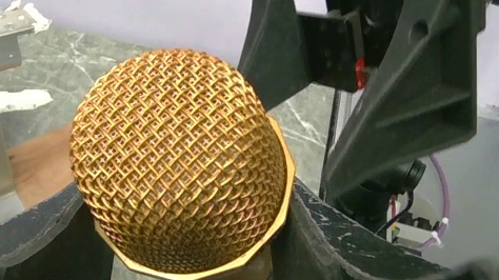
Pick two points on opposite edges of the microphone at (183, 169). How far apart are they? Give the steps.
Actual size ≈ 5.1 cm
Endpoints: (134, 57), (229, 272)
Size in pixels = √((229 - 134)² + (272 - 57)²) = 235 px
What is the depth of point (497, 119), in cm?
75.7
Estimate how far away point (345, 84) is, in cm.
28.8
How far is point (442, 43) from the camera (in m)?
0.20
